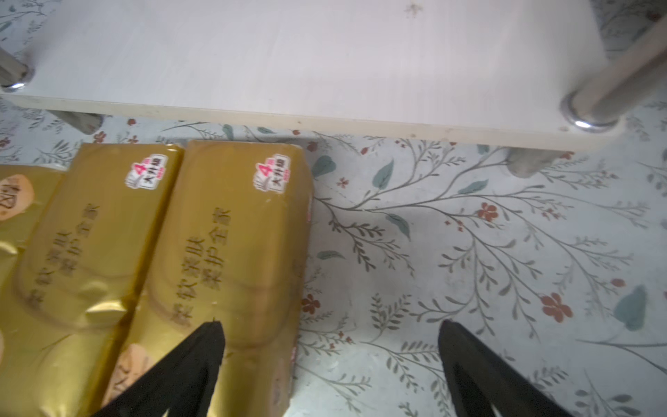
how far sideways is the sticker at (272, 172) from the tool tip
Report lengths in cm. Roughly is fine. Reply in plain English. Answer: I need to move sideways to line up with the sticker at (272, 172), and the move is 4 cm left.
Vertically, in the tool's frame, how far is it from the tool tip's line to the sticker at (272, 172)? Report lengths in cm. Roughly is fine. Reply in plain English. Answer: Measured in the wrist cam image, the sticker at (272, 172)'s vertical distance from the end effector's aim line is 4 cm up.
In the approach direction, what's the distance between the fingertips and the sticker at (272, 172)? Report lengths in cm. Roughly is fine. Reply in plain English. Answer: The fingertips would draw even with the sticker at (272, 172) after a forward move of 8 cm.
